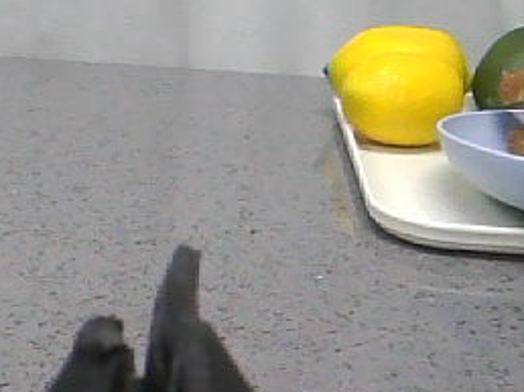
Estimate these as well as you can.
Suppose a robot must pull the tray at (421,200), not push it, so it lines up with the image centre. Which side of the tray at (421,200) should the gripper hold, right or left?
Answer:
left
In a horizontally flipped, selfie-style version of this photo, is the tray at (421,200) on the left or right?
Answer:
left
